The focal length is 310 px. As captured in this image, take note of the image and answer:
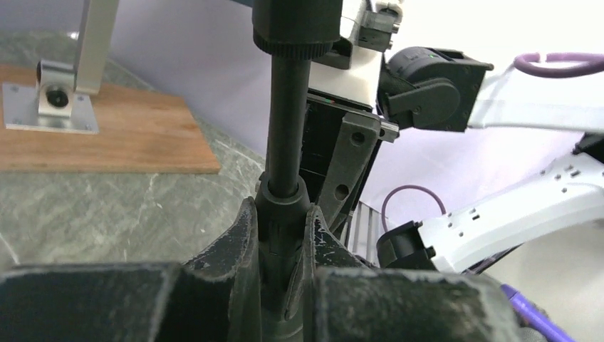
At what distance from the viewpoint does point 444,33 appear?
1.729 ft

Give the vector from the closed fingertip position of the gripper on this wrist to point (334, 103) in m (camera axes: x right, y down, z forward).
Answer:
(0.026, -0.059, 0.035)

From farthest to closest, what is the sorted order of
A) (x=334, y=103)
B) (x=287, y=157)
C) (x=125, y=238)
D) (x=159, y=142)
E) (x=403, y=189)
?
(x=403, y=189) → (x=159, y=142) → (x=125, y=238) → (x=334, y=103) → (x=287, y=157)

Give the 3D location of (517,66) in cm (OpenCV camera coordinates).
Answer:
(17.5, -8.6, 24.6)

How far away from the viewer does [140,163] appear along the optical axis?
439mm

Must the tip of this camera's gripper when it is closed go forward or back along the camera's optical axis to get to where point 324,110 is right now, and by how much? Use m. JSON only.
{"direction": "forward", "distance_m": 0.034}

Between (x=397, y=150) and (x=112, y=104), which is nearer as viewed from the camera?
(x=112, y=104)

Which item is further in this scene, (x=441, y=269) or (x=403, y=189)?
(x=403, y=189)

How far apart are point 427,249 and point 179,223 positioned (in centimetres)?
31.6

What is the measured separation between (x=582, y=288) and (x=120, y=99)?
3.765ft

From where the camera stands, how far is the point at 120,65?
2.121ft

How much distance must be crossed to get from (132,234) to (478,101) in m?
0.39

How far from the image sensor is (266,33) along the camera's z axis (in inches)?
3.21

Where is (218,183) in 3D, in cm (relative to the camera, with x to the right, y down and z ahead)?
(-13.8, 1.7, 51.1)

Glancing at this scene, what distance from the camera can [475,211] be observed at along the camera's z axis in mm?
361

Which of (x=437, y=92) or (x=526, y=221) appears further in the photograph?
(x=526, y=221)

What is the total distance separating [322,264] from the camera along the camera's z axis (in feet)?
0.26

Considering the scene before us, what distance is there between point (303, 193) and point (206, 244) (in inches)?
12.73

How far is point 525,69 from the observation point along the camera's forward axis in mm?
246

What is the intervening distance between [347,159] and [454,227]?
0.25 meters

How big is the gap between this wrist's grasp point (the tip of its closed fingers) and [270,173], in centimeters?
3.9

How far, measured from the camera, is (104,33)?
383 mm

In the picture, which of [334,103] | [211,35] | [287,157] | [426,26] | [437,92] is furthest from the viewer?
[211,35]

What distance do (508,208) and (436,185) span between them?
32.1 cm

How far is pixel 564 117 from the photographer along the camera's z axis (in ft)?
0.88

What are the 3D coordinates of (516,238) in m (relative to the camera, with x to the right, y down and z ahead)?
(0.239, 0.072, 0.337)

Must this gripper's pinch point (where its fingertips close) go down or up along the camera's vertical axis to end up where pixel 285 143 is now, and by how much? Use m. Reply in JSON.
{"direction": "up", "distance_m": 0.027}
